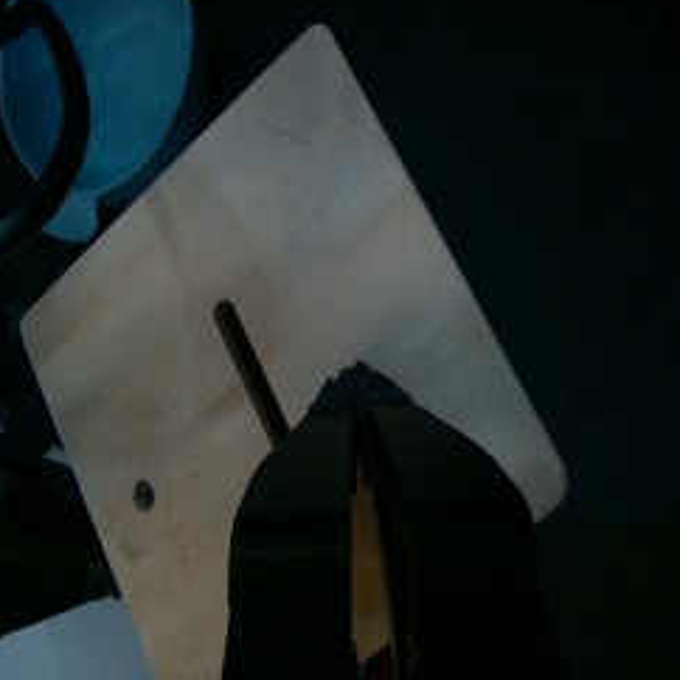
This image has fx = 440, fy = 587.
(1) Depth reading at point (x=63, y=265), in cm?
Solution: 28.5 centimetres
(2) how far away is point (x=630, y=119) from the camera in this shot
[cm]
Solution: 23.6 centimetres
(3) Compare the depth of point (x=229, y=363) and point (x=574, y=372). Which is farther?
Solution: point (x=574, y=372)
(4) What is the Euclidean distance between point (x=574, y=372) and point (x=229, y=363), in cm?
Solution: 18.4 centimetres
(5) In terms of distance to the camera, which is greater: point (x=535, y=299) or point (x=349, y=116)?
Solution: point (x=535, y=299)
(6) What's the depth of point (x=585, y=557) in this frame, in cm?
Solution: 23.2 centimetres
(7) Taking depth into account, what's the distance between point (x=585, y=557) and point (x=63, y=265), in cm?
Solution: 33.9 centimetres
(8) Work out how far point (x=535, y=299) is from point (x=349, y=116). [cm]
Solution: 14.4 centimetres
